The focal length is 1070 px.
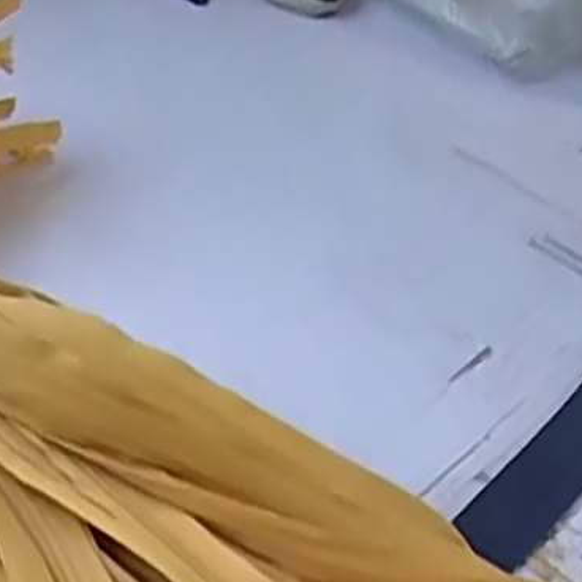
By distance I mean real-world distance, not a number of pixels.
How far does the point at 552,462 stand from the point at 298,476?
0.134 meters

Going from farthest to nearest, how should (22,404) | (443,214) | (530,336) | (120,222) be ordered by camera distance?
1. (120,222)
2. (443,214)
3. (530,336)
4. (22,404)

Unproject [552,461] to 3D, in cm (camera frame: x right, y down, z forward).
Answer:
(13.2, 8.6, 53.3)

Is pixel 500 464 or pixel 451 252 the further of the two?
pixel 451 252

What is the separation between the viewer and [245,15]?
0.838 meters

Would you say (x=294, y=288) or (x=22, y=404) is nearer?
(x=22, y=404)

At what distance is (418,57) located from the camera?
78.2cm

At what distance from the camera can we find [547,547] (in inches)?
20.00

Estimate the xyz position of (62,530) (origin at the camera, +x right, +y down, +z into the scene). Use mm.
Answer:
(-101, 107, 482)

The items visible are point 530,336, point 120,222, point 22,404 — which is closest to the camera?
point 22,404

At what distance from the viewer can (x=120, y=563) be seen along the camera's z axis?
0.462 m

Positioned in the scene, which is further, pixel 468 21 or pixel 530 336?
pixel 468 21

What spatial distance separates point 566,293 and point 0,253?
0.406 m

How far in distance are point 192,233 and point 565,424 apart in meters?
0.299

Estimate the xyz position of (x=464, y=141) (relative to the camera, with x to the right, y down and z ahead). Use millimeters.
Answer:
(119, -103, 730)

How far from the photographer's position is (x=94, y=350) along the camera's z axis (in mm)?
551

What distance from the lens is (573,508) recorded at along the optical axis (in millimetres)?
522

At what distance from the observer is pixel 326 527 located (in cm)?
47.3

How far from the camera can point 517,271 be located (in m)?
0.642

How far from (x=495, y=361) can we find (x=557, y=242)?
11.0 centimetres

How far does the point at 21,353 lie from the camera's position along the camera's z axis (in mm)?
512

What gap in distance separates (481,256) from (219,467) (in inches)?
9.22

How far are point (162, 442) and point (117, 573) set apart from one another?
0.071 metres
